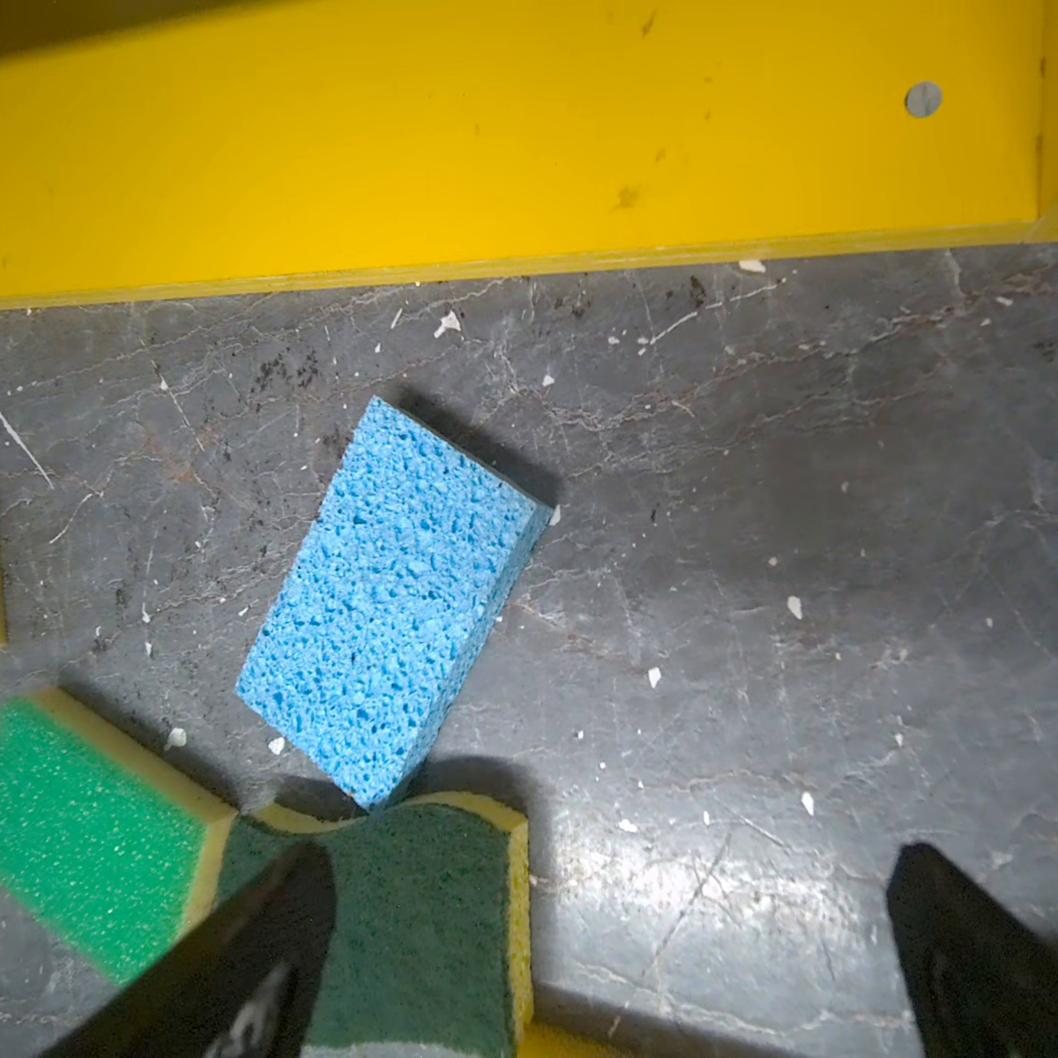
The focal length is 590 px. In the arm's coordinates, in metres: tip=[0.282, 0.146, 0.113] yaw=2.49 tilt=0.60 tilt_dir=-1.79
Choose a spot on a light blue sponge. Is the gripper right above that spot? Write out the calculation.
Light blue sponge: pixel (419, 541)
Spot straight below the gripper: (694, 715)
Gap right in the image ~ -0.093 m
Gap up in the image ~ 0.055 m
Image right, in the arm's axes = (cos(yaw), sin(yaw)) = (cos(2.49), sin(2.49)) = (-0.795, 0.606)
Image up, in the arm's axes = (-sin(yaw), cos(yaw)) = (-0.606, -0.795)
Move = gap right * image right + gap up * image up = -0.093 * (-0.795, 0.606) + 0.055 * (-0.606, -0.795) = (0.041, -0.100) m
Target = tip + move = (0.282, 0.146) + (0.041, -0.100) = (0.323, 0.046) m
Distance to move = sqrt(0.041**2 + (-0.100)**2) = 0.108 m
Lined up (within 0.02 m)? 0.108 >= 0.02, so no
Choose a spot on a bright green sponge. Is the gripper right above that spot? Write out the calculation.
Bright green sponge: pixel (96, 831)
Spot straight below the gripper: (694, 715)
Gap right in the image ~ -0.233 m
Gap up in the image ~ -0.051 m
Image right, in the arm's axes = (cos(yaw), sin(yaw)) = (cos(2.49), sin(2.49)) = (-0.795, 0.606)
Image up, in the arm's axes = (-sin(yaw), cos(yaw)) = (-0.606, -0.795)
Move = gap right * image right + gap up * image up = -0.233 * (-0.795, 0.606) + (-0.051) * (-0.606, -0.795) = (0.216, -0.101) m
Target = tip + move = (0.282, 0.146) + (0.216, -0.101) = (0.498, 0.045) m
Distance to move = sqrt(0.216**2 + (-0.101)**2) = 0.238 m
Lined up (within 0.02 m)? 0.238 >= 0.02, so no
